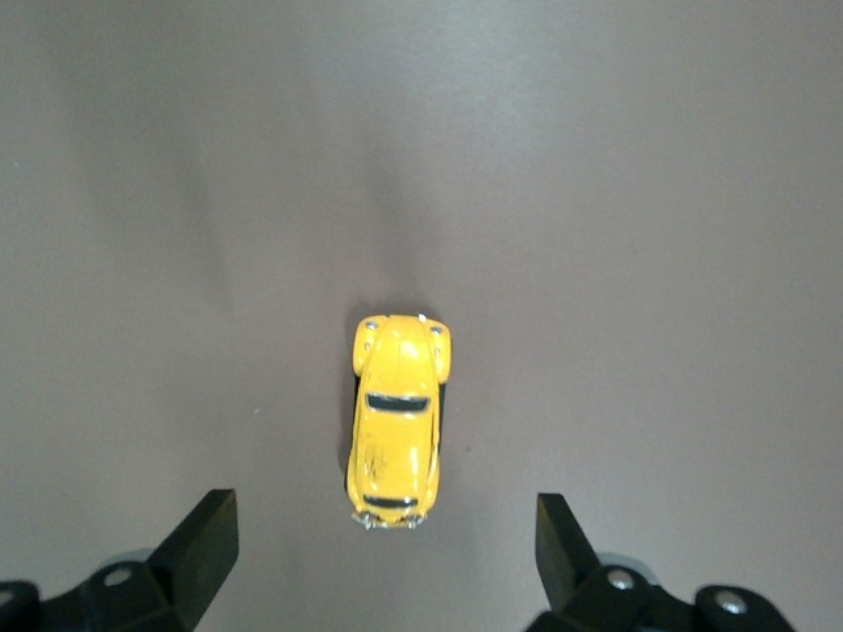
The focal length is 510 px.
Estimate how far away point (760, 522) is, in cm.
27.8
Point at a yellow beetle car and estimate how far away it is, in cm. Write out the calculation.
Pixel: (402, 352)
Edges: (391, 527), (404, 317)
Apparent size = √((404 - 391)² + (527 - 317)²) = 210 px
Real size ≈ 10.0 cm
Distance = focal length × real size / apparent size = 510 × 10.0 / 210 = 24.3 cm
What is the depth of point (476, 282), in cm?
26.3
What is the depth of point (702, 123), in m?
0.252
